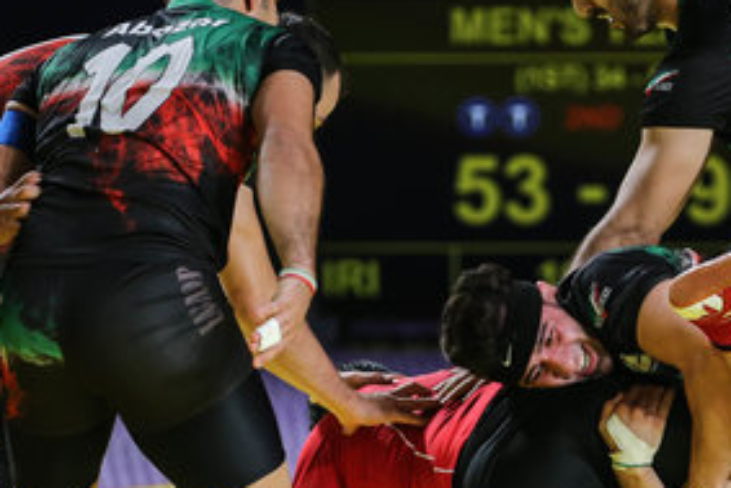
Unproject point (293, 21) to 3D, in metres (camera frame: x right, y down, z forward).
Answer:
(-0.15, -0.47, 11.80)

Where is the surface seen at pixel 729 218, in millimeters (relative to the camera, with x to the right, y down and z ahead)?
(1470, -105, 22571)

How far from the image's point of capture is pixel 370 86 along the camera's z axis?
22.9m

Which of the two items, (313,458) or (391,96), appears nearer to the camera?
(313,458)

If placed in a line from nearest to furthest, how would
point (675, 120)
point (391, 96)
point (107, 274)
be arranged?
point (107, 274) → point (675, 120) → point (391, 96)

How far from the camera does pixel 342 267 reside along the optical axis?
23228mm

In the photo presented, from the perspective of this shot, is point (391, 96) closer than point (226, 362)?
No

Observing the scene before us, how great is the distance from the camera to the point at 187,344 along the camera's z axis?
953cm

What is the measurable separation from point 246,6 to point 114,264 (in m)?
0.73

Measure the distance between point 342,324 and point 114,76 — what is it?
1395 cm

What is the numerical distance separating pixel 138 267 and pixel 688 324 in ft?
4.66

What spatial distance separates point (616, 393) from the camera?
11.0 meters

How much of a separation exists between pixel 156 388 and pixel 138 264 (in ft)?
0.71

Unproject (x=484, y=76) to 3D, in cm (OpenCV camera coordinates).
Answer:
(48, -68, 2273)

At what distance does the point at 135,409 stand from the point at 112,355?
0.14 m

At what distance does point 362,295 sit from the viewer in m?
23.3

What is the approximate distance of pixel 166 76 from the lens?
9673 mm

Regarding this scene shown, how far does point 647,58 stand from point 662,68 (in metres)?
10.6

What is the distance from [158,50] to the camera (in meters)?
9.74

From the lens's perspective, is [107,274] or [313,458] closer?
[107,274]

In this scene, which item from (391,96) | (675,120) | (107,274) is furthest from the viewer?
(391,96)

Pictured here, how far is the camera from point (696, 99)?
1156cm

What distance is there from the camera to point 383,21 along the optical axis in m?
22.7
